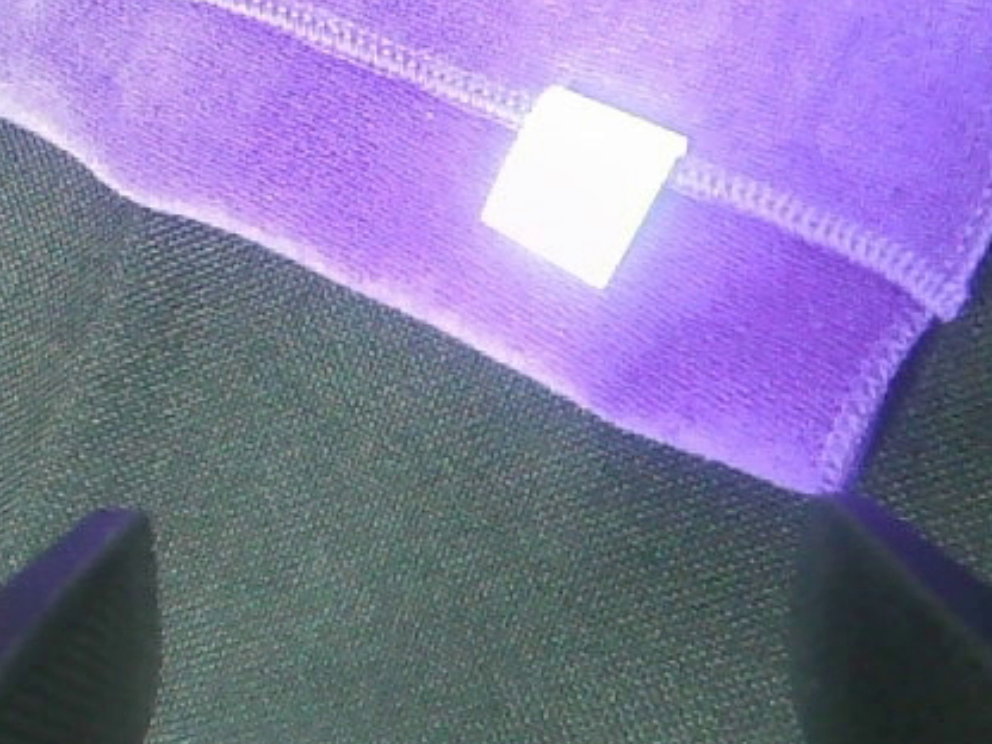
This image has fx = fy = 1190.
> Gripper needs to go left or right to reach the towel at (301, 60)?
Left.
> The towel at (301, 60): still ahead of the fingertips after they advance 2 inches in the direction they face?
Yes.
